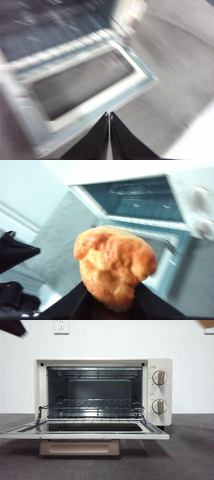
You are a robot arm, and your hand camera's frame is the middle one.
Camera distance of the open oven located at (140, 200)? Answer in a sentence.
I'd estimate 47.9 centimeters.
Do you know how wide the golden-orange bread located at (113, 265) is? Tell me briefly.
4.4 centimeters wide.
